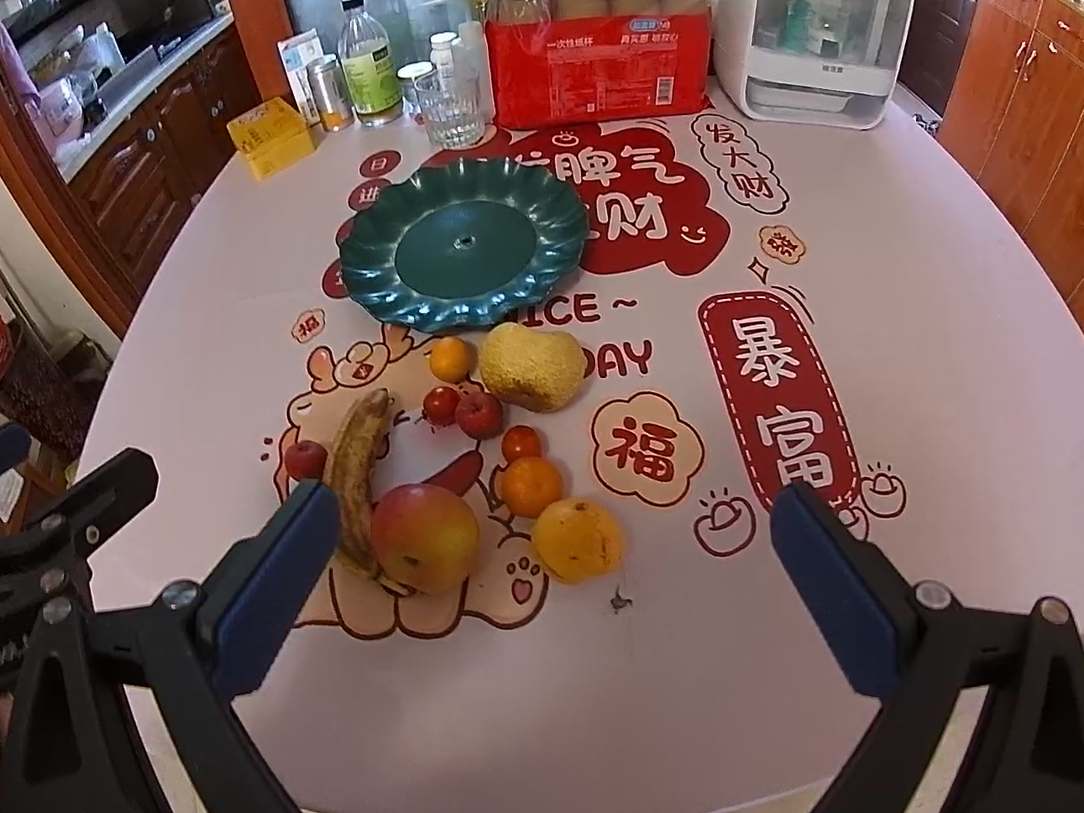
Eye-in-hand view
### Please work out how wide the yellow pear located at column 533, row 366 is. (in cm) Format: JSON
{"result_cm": 7.5}

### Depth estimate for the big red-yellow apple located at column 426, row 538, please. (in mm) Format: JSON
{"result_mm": 270}

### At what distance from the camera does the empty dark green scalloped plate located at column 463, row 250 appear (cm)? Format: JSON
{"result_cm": 48.2}

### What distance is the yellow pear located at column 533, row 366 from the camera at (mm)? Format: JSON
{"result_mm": 333}

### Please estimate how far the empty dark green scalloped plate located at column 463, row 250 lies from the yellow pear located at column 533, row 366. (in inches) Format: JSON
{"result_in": 7.7}

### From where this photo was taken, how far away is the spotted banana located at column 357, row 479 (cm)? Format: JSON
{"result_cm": 31.9}

